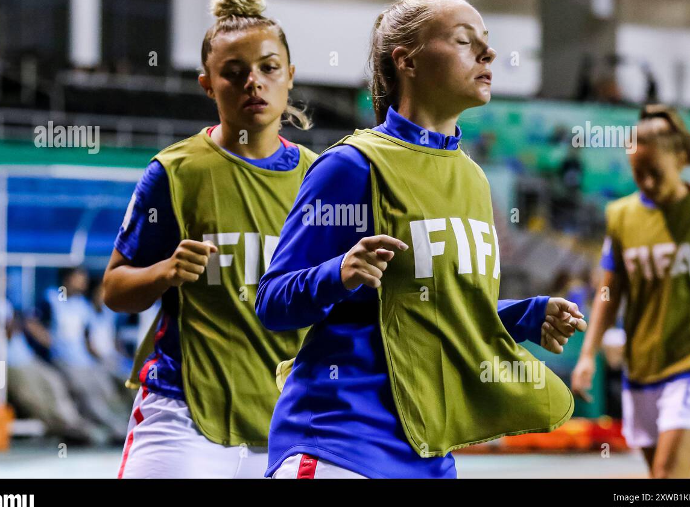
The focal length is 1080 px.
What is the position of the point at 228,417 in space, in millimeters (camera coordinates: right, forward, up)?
(-336, 3111, -474)

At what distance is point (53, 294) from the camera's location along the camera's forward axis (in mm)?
11491

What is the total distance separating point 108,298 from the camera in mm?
3178

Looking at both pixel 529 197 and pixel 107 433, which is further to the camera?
pixel 529 197

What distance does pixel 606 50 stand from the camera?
15.9 metres

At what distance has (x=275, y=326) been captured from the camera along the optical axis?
2.42 metres

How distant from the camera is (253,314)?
3.10 metres

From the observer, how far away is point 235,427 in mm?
3107

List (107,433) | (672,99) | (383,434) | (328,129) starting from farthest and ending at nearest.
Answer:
(672,99)
(328,129)
(107,433)
(383,434)

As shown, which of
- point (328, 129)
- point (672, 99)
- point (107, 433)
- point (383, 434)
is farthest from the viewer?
point (672, 99)

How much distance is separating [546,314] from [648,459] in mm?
2833

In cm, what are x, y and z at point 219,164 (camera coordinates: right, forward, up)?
(-37, 322, 27)

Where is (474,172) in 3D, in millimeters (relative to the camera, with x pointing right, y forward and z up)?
(317, 2634, 198)

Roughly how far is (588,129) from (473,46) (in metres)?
12.5

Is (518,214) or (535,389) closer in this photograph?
(535,389)

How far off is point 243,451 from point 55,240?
897 centimetres

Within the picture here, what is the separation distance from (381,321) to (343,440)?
0.91 ft

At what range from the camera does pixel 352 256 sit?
2202 millimetres

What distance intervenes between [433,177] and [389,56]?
38 centimetres

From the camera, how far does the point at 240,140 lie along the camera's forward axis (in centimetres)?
327

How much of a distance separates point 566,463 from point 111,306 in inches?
340

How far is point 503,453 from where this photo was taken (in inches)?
459

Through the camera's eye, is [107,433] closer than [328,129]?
Yes
